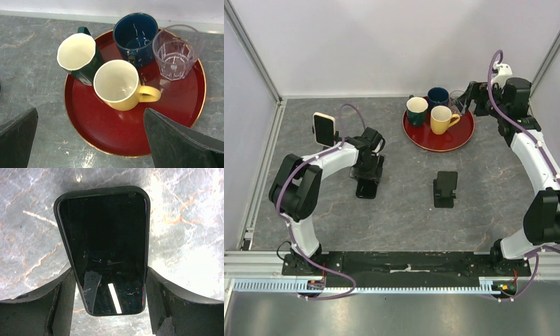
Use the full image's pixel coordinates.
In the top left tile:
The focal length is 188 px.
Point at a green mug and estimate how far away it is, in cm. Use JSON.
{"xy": [79, 57], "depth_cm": 36.7}
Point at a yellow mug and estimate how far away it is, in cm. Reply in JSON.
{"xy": [120, 84], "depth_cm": 35.1}
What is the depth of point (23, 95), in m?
0.525
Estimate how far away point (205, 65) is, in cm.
39.1
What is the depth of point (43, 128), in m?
0.466
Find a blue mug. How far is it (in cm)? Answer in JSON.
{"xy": [135, 31], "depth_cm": 41.9}
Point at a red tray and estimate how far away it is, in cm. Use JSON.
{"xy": [98, 129], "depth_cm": 41.3}
